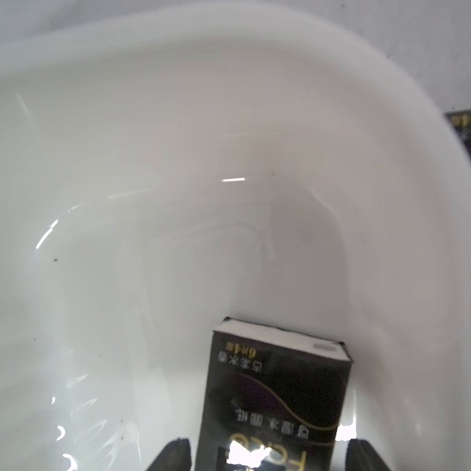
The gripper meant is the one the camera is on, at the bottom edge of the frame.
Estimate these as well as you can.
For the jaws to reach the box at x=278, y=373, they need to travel 2 millimeters right, 16 millimeters up and 17 millimeters forward.
